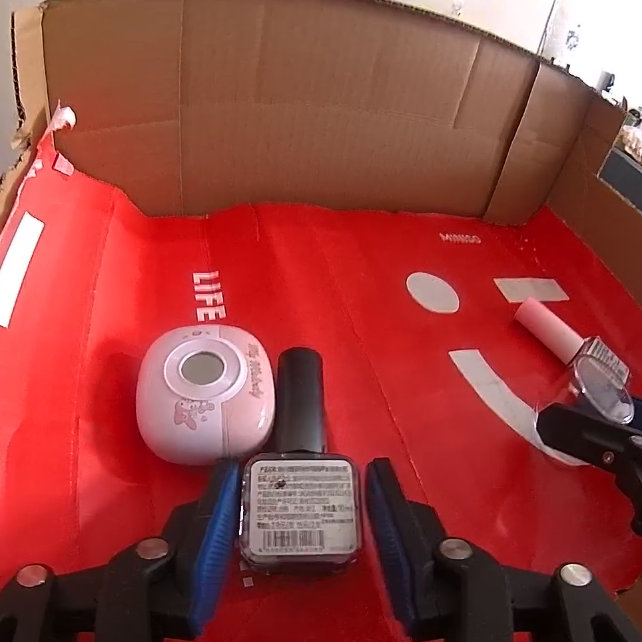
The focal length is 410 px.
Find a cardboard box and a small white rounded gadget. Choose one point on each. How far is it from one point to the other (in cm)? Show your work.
Cardboard box: pixel (338, 107), depth ~ 19.3 cm
Small white rounded gadget: pixel (205, 399), depth ~ 12.1 cm
Gap across the image ~ 16.0 cm
Depth gap = 19.3 - 12.1 = 7.2 cm
Total distance = sqrt(gap across the image**2 + depth gap**2) = sqrt(16.0**2 + 7.2**2) = 17.5 cm
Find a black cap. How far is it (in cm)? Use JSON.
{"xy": [300, 401], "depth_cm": 13.2}
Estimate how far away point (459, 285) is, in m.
0.22
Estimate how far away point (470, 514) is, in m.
0.13
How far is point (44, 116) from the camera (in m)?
0.14
